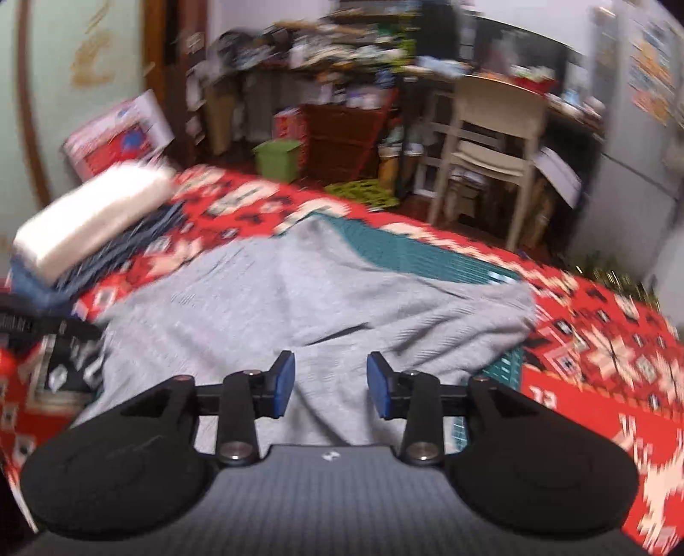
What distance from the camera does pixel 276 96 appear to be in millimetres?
2067

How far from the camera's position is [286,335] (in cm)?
25.5

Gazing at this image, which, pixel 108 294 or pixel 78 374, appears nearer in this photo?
pixel 78 374

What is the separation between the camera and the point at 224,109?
87.53 inches

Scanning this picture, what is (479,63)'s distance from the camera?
3.728 ft

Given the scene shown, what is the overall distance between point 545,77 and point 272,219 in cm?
139.3

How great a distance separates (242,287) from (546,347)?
1.007ft

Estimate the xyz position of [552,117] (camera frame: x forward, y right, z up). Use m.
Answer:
(0.996, 0.969, 0.710)

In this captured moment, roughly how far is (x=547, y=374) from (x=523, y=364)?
27 mm

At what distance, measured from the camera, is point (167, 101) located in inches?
59.96

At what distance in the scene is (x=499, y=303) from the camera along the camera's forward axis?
273mm

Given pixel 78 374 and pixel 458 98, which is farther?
pixel 458 98

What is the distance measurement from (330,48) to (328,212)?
1569 mm

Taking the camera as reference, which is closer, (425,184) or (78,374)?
(78,374)

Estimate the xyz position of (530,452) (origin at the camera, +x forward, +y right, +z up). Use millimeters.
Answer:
(47, 40, -34)

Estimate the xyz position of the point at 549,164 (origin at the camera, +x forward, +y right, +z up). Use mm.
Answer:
(1098, 979, 516)

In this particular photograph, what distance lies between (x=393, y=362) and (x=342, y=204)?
296 millimetres

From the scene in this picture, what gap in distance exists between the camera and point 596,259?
1.06 m

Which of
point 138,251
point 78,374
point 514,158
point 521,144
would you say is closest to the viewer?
point 78,374

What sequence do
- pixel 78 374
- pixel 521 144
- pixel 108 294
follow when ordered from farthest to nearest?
pixel 521 144, pixel 108 294, pixel 78 374

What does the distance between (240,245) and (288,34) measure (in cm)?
195.1

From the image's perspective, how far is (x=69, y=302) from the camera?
0.26m

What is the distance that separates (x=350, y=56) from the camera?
137.0cm
